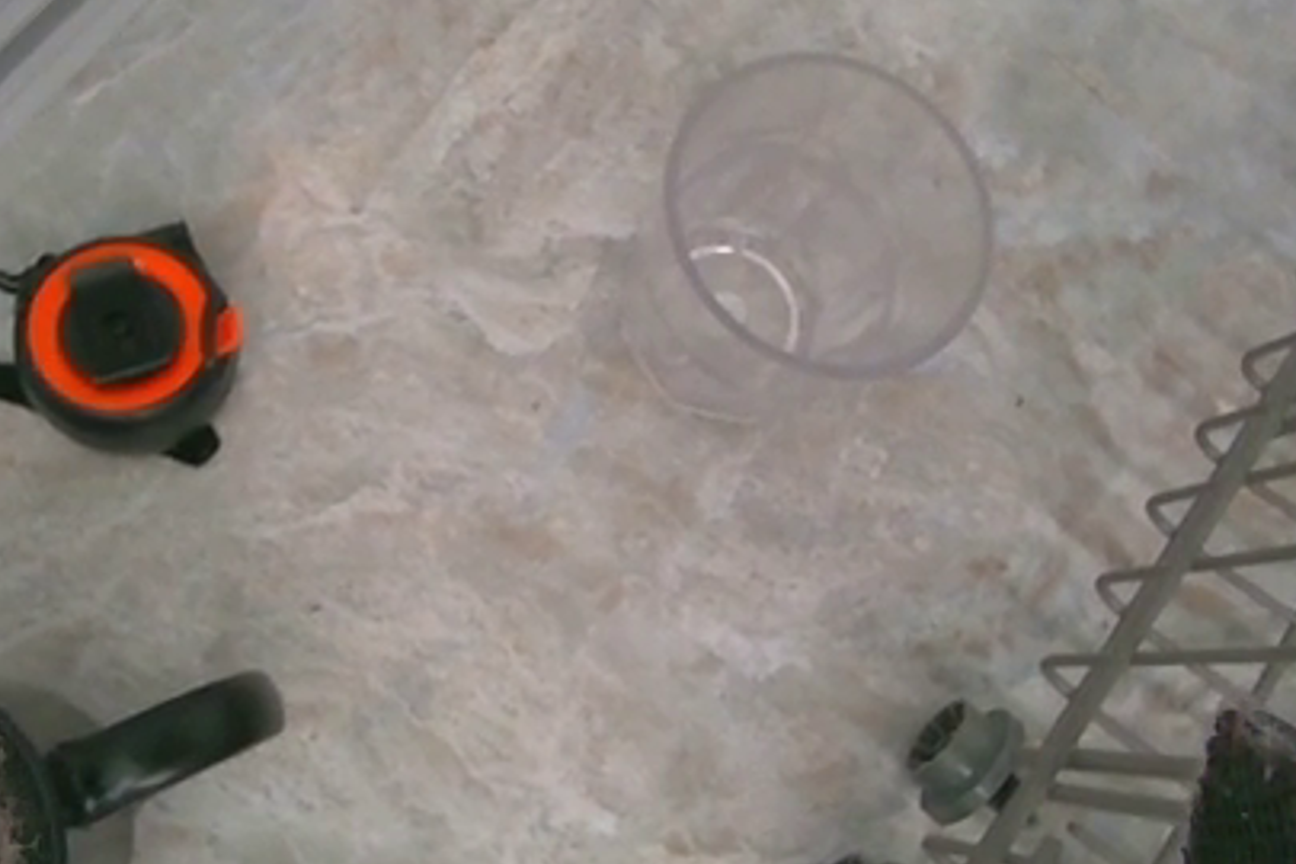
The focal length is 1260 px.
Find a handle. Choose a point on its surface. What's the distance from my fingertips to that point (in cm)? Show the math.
Where the fingertips would meet: pixel (596, 789), depth ≈ 9.6 cm
Handle: pixel (110, 769), depth ≈ 24.7 cm
Ahead = object depth - fingertip depth = 24.7 - 9.6 = 15.1 cm
Right of the fingertips ≈ -9.4 cm
Down from the fingertips ≈ 4.9 cm
Straight-line distance = √(ahead² + right² + down²) = √(15.1² + (-9.4)² + 4.9²) = 18.4 cm
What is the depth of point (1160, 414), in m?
0.407
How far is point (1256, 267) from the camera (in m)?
0.430
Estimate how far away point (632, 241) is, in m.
0.387
